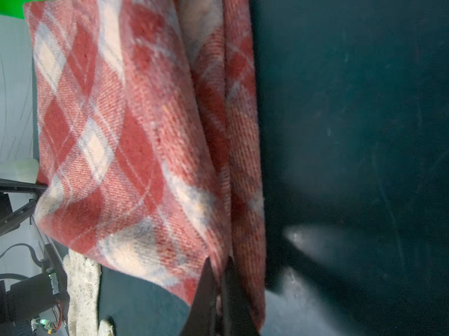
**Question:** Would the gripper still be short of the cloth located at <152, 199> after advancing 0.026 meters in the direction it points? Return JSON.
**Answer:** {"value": true}

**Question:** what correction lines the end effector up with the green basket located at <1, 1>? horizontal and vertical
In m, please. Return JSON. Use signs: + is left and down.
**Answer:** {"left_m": 0.254, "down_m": -0.138}

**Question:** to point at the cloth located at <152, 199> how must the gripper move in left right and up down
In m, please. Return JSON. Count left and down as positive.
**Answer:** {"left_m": 0.040, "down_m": -0.006}

